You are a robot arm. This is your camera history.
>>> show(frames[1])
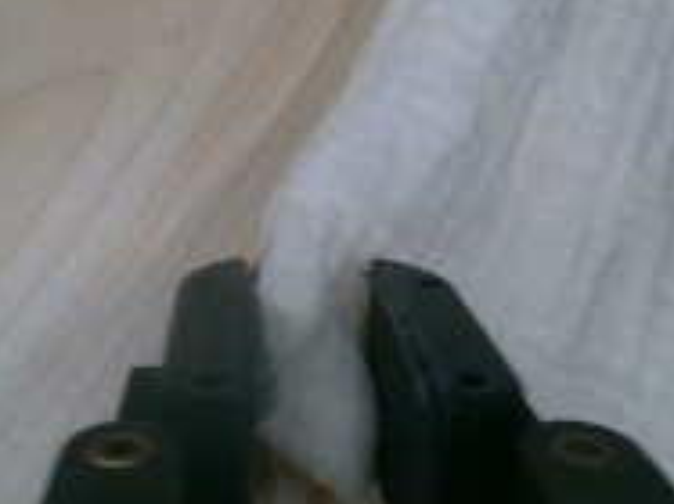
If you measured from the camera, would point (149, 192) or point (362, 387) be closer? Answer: point (362, 387)
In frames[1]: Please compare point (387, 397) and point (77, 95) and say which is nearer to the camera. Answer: point (387, 397)
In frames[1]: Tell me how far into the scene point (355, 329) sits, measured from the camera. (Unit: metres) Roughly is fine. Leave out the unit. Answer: 0.10
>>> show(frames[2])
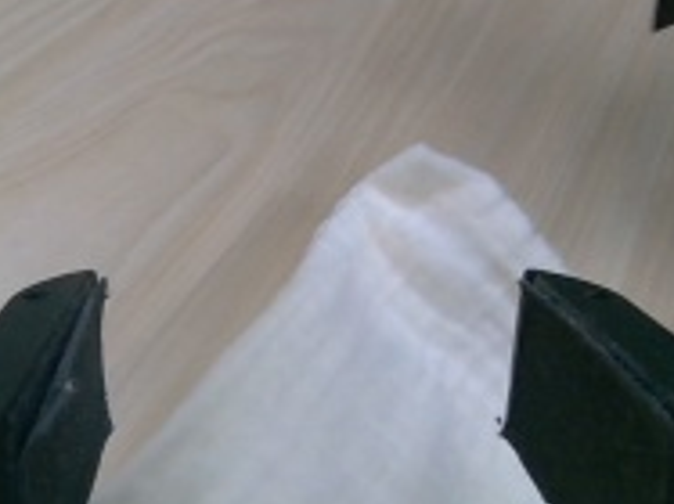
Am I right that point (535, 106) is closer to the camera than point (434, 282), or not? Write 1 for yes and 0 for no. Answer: 0
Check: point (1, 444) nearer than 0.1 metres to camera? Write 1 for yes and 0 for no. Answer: 1
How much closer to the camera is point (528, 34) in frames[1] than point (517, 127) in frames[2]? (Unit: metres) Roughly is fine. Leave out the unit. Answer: 0.15
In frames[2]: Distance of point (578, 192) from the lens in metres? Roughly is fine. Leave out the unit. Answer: 0.28
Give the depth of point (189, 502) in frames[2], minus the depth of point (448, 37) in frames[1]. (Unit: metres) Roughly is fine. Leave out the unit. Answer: 0.03
